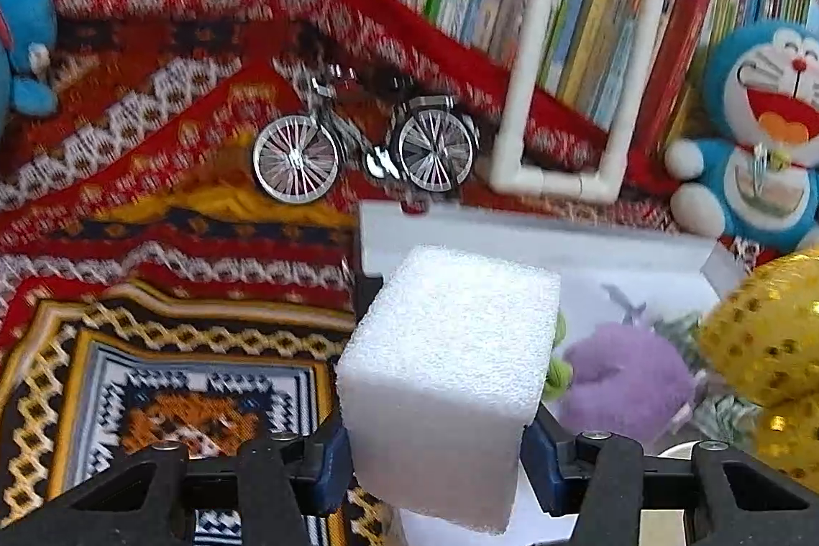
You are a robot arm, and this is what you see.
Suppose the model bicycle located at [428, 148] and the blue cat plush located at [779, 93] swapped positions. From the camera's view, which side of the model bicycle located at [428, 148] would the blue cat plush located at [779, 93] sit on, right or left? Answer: Left
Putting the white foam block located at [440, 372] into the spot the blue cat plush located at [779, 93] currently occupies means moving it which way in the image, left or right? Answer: Right
